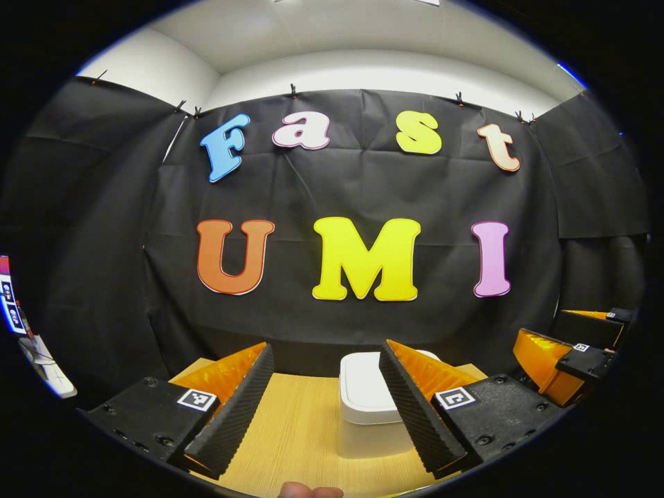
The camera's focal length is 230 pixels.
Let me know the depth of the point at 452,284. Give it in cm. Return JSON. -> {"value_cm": 65.5}
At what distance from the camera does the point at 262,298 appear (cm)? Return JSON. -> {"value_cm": 65.3}
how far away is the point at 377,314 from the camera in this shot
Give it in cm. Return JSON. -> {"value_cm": 65.8}
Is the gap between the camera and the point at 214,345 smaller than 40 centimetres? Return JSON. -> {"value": false}
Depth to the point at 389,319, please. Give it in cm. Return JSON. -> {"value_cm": 65.9}
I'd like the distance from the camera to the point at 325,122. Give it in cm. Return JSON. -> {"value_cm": 73.3}
